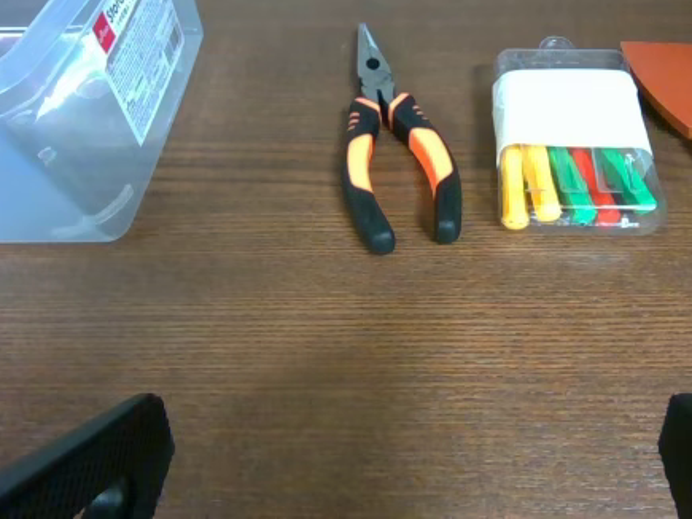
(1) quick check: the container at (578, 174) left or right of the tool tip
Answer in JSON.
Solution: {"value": "right"}
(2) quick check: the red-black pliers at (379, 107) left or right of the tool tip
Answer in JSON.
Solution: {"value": "left"}
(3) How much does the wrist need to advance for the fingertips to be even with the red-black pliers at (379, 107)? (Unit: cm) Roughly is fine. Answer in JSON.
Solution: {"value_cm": 21}
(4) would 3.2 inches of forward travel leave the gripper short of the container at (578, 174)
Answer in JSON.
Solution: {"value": true}
